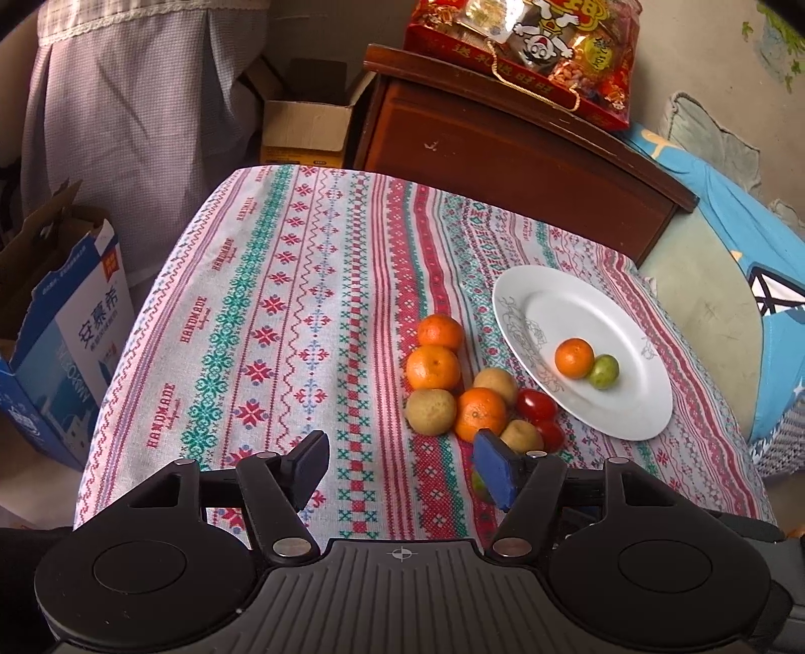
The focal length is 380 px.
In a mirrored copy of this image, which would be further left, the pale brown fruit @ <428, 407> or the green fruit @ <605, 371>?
the green fruit
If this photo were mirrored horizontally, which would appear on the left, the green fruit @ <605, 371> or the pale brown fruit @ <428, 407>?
the green fruit
